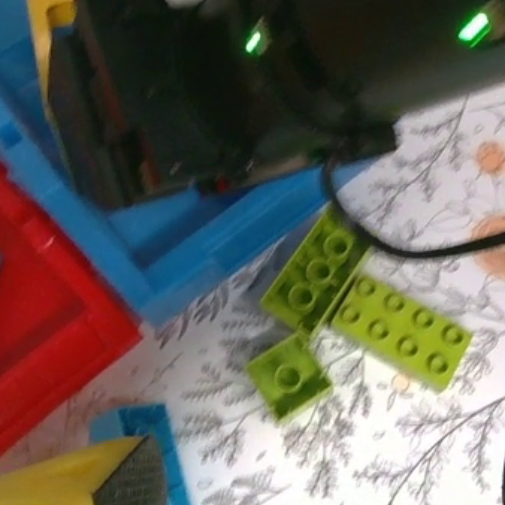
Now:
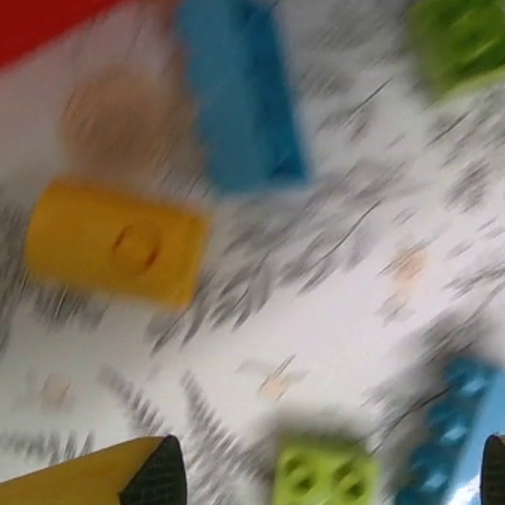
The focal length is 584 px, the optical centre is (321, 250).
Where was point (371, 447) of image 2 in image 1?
out of view
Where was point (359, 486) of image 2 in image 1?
out of view
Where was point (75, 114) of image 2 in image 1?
hidden
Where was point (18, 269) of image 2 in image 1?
out of view
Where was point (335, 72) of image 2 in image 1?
[208, 416]
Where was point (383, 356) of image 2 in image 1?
out of view
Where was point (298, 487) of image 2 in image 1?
out of view
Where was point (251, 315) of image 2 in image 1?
out of view
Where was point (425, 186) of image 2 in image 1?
[288, 486]
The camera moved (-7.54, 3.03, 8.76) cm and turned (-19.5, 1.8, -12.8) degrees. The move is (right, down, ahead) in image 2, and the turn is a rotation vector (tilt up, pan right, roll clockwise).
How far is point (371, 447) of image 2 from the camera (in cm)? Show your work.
Match in image 1: out of view, so can't triangulate
Estimated depth ≈ 20.4 cm
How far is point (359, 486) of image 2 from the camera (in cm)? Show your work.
Match in image 1: out of view, so can't triangulate
Estimated depth ≈ 18.5 cm
